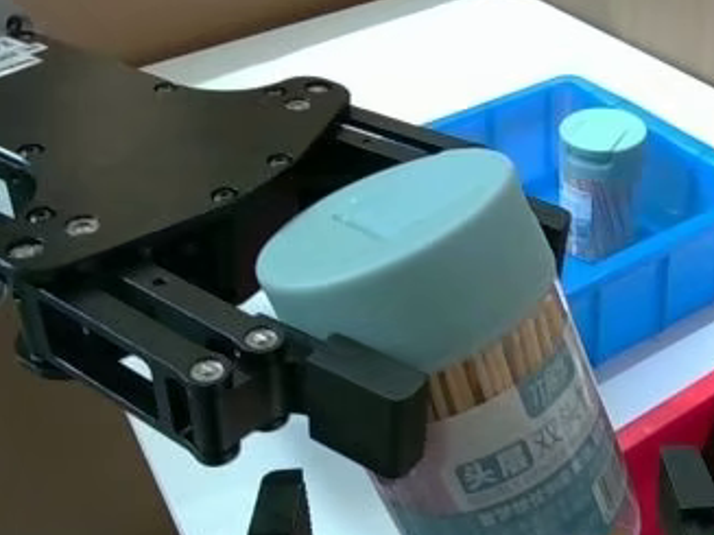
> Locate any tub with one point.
(490, 411)
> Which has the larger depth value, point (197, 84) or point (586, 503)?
point (197, 84)
